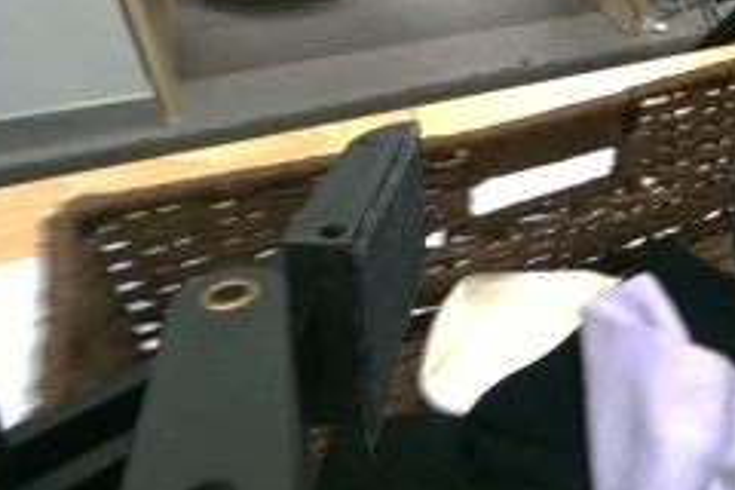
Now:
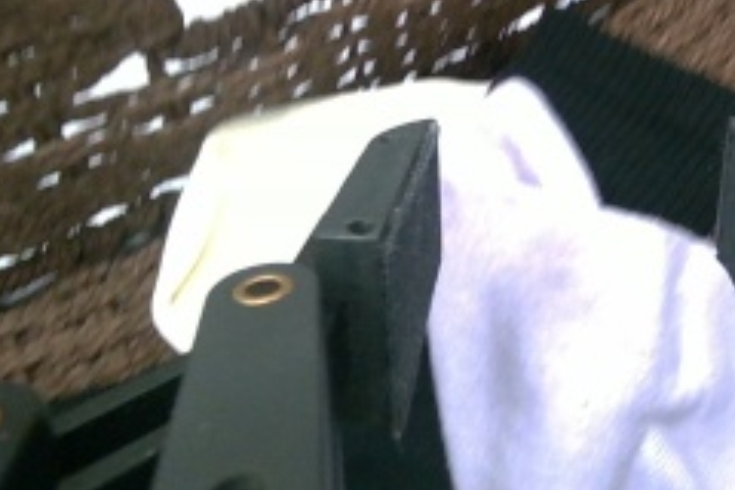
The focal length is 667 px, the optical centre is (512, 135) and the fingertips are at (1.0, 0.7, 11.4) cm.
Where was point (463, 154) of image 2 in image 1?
[615, 308]
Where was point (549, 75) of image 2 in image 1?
[659, 274]
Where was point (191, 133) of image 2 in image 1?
[451, 278]
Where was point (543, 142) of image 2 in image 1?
[661, 306]
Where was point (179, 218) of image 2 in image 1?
[438, 328]
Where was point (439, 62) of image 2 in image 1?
[580, 261]
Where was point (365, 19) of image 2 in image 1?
[555, 229]
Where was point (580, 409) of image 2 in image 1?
[681, 450]
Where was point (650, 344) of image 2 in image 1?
[719, 424]
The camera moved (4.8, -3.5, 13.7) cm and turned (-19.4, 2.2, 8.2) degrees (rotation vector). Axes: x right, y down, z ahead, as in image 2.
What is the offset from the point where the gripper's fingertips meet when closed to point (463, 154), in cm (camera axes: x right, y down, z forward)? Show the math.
In image 1: (615, 308)
Lens distortion: small
Corrected for the turn = (615, 308) rotated by (19.4, -2.2, -8.2) degrees = (593, 65)
Shift in x = 593 - 463 = 130 px
Pixels from centre = 593 - 512 = 81 px
Depth = (focal length * move right - pixels from centre * move ahead) / shift = (667 * 4.8 - 81 * 13.7) / 130 = (3201.6 - 1109.7) / 130 = 2091.9 / 130 = 16.1 cm
Right of the camera = (x - centre x) * depth / focal length = (463 - 512) * 16.1 / 667 = -1.2 cm
Down from the camera = (y - centre y) * depth / focal length = (154 - 135) * 16.1 / 667 = 0.5 cm
From the fingertips = (right, down, depth) - fingertips = (-1.2, 0.5, 16.1) - (1.0, 0.7, 11.4) = (-2.2, -0.2, 4.7) cm
Would closing now pinch that exact spot? no
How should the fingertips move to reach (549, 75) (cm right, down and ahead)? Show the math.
In image 1: (659, 274)
Lens distortion: small
Corrected for the turn = (659, 274) rotated by (19.4, -2.2, -8.2) degrees = (633, 26)
Shift in x = 633 - 549 = 84 px
Pixels from centre = 633 - 512 = 121 px
Depth = (focal length * move right - pixels from centre * move ahead) / shift = (667 * 4.8 - 121 * 13.7) / 84 = (3201.6 - 1657.7) / 84 = 1543.9 / 84 = 18.4 cm
Right of the camera = (x - centre x) * depth / focal length = (549 - 512) * 18.4 / 667 = 1.0 cm
Down from the camera = (y - centre y) * depth / focal length = (75 - 135) * 18.4 / 667 = -1.7 cm
From the fingertips = (right, down, depth) - fingertips = (1.0, -1.7, 18.4) - (1.0, 0.7, 11.4) = (0.0, -2.4, 7.0) cm
Would closing now pinch that exact spot? no
